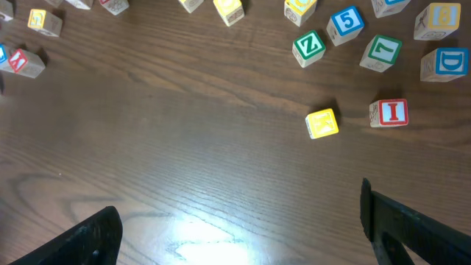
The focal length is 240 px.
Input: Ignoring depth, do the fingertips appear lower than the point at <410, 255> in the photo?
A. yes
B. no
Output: B
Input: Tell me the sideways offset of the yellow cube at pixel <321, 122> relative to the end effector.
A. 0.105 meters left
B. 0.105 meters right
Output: B
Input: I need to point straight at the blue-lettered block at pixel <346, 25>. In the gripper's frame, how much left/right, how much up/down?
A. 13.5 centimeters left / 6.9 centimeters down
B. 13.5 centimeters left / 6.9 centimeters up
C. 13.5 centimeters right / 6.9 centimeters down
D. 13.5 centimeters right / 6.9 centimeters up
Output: D
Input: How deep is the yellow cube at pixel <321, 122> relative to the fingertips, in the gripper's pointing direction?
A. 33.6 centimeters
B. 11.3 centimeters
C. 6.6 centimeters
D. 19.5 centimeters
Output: D
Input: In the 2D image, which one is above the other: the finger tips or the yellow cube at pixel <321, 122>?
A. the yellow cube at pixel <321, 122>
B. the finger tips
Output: A
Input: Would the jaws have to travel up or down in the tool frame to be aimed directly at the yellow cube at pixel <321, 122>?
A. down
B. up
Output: A
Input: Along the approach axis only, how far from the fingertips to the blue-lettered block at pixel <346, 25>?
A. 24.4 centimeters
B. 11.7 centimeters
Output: A
